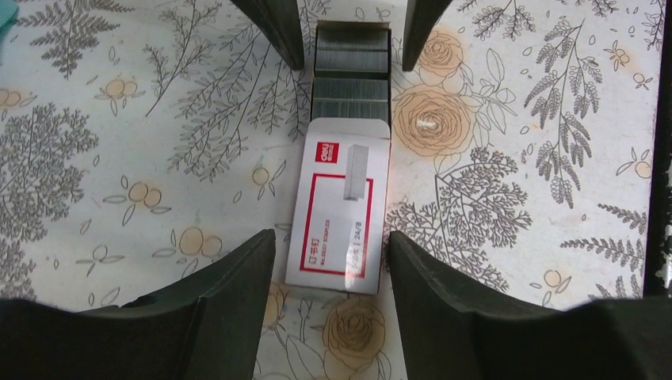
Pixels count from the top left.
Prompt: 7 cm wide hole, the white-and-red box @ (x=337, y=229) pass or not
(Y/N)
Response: Y.

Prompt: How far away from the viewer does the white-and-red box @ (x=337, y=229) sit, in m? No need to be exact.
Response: 0.14 m.

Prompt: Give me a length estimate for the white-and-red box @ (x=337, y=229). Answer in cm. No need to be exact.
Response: 8 cm.

